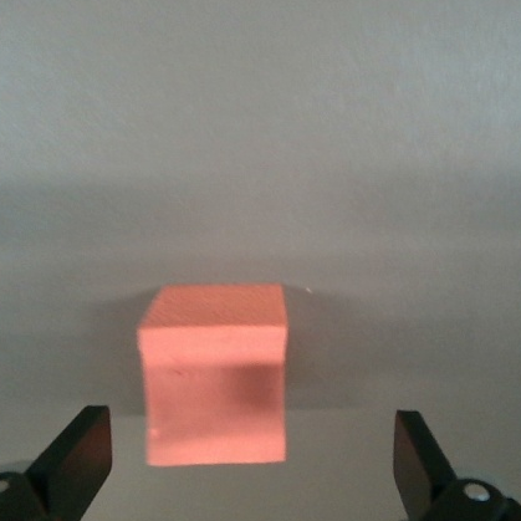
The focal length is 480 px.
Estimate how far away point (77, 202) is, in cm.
23.2
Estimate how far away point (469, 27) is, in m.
0.224
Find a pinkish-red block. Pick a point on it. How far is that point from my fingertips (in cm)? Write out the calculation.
Where the fingertips would meet: at (253, 437), depth: about 16.4 cm
Pinkish-red block: at (212, 340), depth: about 18.4 cm
Forward = object depth - fingertip depth = 18.4 - 16.4 = 2.0 cm
Right of the fingertips: about -1.7 cm
Down from the fingertips: about -3.0 cm
Distance = sqrt(forward^2 + right^2 + down^2) = sqrt(2.0^2 + (-1.7)^2 + (-3.0)^2) = 4.0 cm
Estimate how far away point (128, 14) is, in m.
0.216
